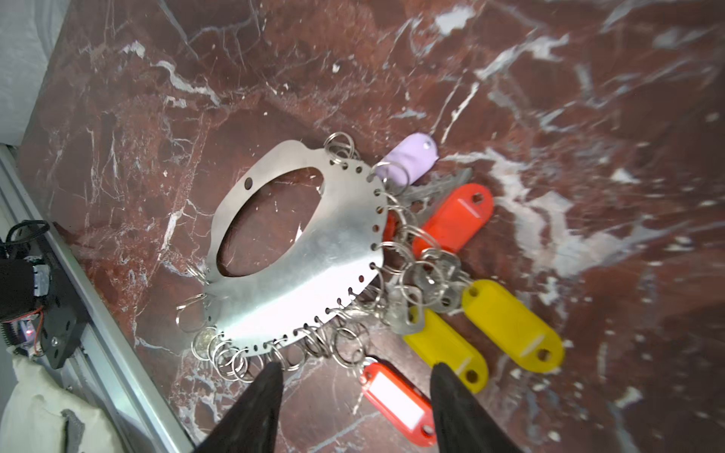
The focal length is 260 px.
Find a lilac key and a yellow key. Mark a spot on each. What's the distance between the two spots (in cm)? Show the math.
Lilac key: at (414, 153), depth ≈ 14.9 cm
Yellow key: at (502, 316), depth ≈ 12.4 cm
Gap across the image ≈ 8.9 cm
Depth gap = 14.9 - 12.4 = 2.5 cm
Total distance = sqrt(gap across the image^2 + depth gap^2) = sqrt(8.9^2 + 2.5^2) = 9.2 cm
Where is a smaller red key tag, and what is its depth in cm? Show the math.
Position in the image: (398, 400)
Opposite edges: (387, 418), (416, 388)
Size in the image = sqrt((416 - 387)^2 + (418 - 388)^2) = 42 px
True size ≈ 2.3 cm
Distance = focal length * true size / size in the image = 260 * 2.3 / 42 = 14.2 cm
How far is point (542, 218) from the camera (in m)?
0.13
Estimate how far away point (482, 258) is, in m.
0.14
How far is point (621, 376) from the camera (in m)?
0.11
